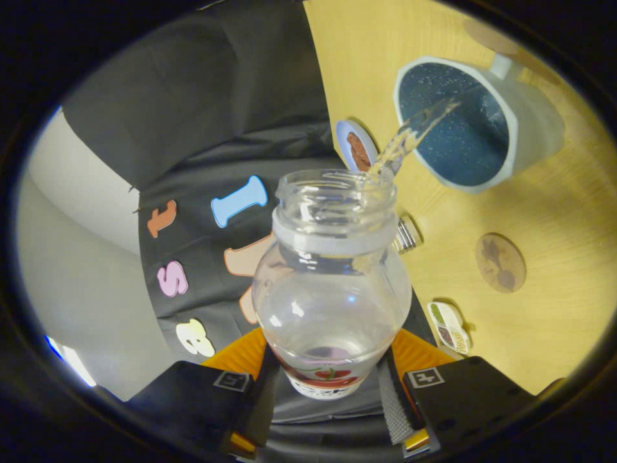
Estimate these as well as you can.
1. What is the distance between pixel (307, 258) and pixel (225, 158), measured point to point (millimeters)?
1153 millimeters
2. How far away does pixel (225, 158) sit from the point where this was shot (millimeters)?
1025 millimeters
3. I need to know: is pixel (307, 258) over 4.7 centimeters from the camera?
yes
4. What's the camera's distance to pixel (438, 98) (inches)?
3.5 inches
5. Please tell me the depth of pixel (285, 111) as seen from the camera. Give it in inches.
36.6 inches
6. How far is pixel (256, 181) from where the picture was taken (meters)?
0.921 meters
